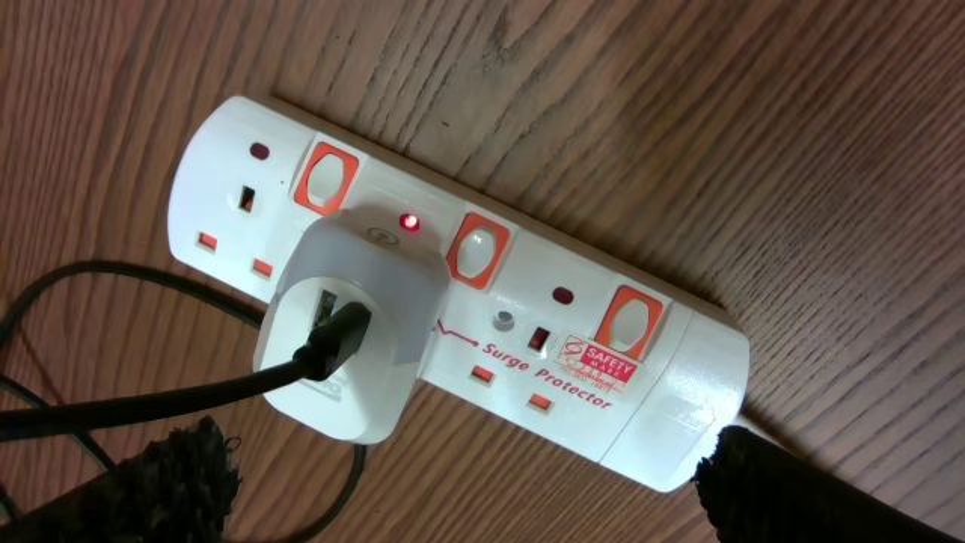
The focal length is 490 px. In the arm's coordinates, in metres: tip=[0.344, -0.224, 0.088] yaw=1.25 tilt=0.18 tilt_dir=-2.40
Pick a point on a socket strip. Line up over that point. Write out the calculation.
Socket strip: pixel (578, 347)
Going straight down, the gripper lands at: (511, 309)
Error right in the picture ≈ 0.022 m
Error up in the picture ≈ -0.012 m
Picture right, in the arm's axes = (cos(yaw), sin(yaw)) = (cos(1.25), sin(1.25)) = (0.315, 0.949)
Picture up, in the arm's axes = (-sin(yaw), cos(yaw)) = (-0.949, 0.315)
Move = error right · picture right + error up · picture up = 0.022 · (0.315, 0.949) + (-0.012) · (-0.949, 0.315) = (0.018, 0.017) m
New position = tip + move = (0.344, -0.224) + (0.018, 0.017) = (0.362, -0.207) m
Distance to move = √(0.018² + 0.017²) = 0.025 m
Lined up already (within 0.02 m)? 0.025 ≥ 0.02, so no
